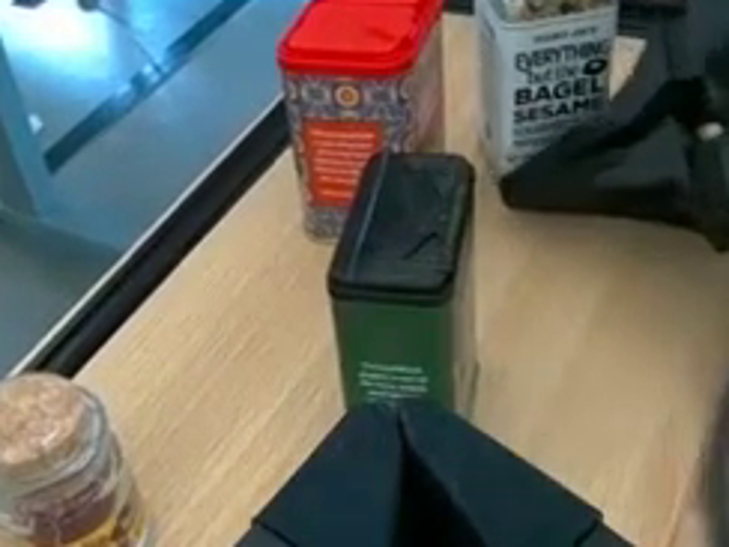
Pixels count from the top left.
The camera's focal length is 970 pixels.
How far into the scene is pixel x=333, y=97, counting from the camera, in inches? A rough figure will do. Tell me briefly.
Around 13in.
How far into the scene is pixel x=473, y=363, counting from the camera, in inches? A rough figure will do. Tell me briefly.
Around 12in.
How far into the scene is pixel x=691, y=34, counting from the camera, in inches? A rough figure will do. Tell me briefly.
Around 13in.
